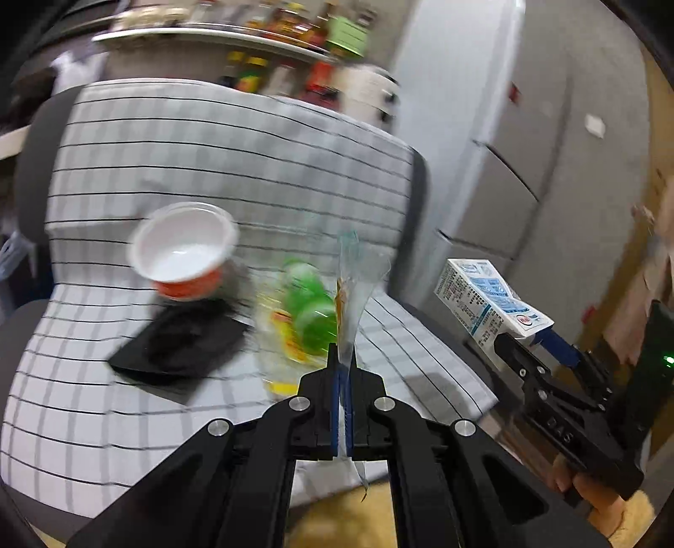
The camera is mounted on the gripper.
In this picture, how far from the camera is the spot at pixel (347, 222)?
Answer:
0.491 metres
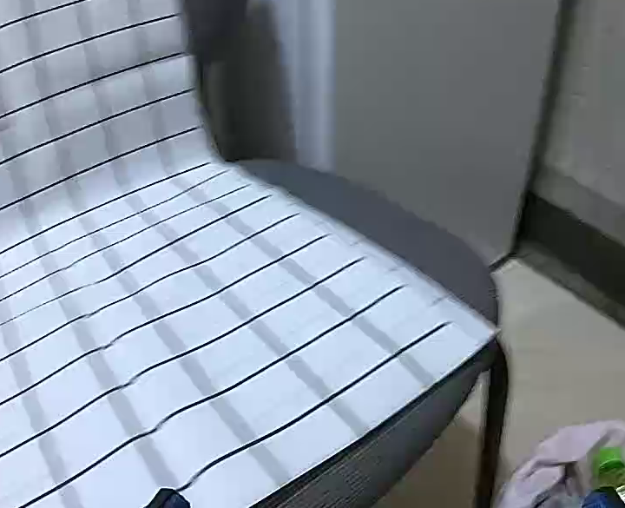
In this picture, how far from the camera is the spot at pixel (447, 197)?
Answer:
0.847 metres
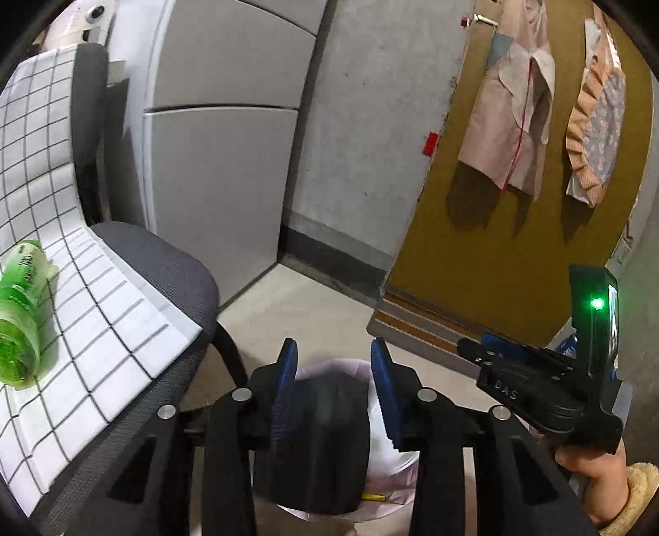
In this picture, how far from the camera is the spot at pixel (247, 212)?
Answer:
0.713 metres
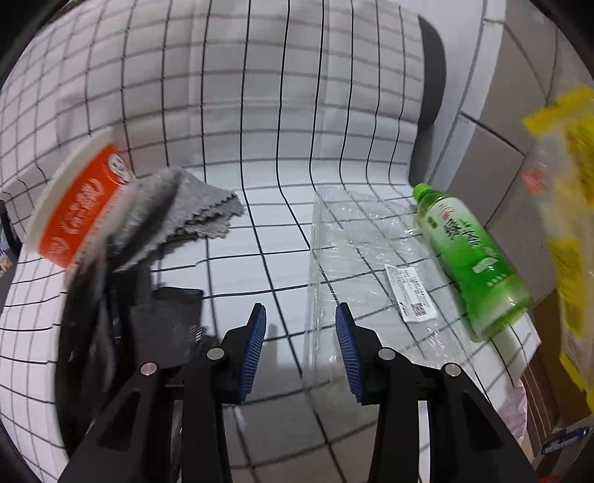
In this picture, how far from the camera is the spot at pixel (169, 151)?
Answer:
0.229 metres
